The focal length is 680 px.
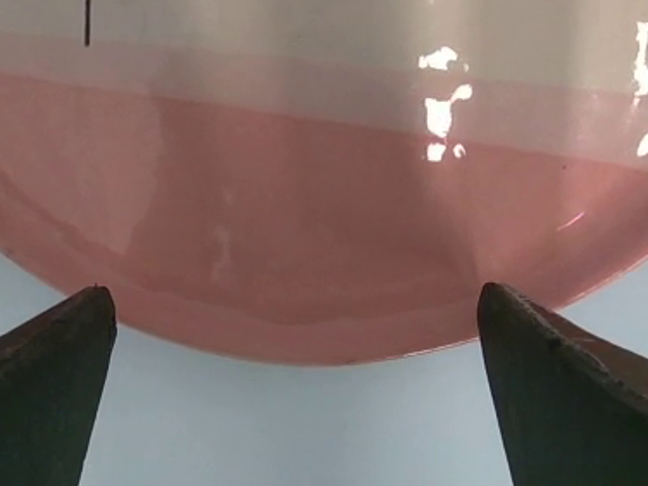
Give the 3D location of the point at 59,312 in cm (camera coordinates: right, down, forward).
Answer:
(-4.9, 1.3, 12.4)

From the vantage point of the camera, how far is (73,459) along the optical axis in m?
0.124

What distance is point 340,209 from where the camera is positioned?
15.4cm

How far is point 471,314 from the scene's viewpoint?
16.0cm

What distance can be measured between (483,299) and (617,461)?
0.217ft

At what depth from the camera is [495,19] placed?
13.8 cm

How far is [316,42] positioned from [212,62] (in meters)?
0.023

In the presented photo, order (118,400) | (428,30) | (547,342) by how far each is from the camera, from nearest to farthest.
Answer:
(547,342) → (428,30) → (118,400)

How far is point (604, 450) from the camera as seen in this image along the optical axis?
3.57 inches

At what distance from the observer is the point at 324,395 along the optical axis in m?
0.180

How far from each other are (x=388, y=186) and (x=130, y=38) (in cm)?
6.5

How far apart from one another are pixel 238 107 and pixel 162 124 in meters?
0.018

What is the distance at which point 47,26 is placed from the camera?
14.0 cm

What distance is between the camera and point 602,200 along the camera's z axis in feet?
0.495

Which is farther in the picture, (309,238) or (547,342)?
(309,238)

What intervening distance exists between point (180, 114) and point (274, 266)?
41mm

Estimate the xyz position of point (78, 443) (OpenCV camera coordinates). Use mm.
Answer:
(-46, 38, 126)

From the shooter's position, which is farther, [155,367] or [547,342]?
[155,367]

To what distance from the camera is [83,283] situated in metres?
0.159

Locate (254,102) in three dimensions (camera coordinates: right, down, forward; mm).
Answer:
(-15, -31, 146)

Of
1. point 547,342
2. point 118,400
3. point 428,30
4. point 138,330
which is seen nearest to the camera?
point 547,342

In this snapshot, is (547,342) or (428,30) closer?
(547,342)

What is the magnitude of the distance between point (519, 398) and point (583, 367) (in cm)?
3.0
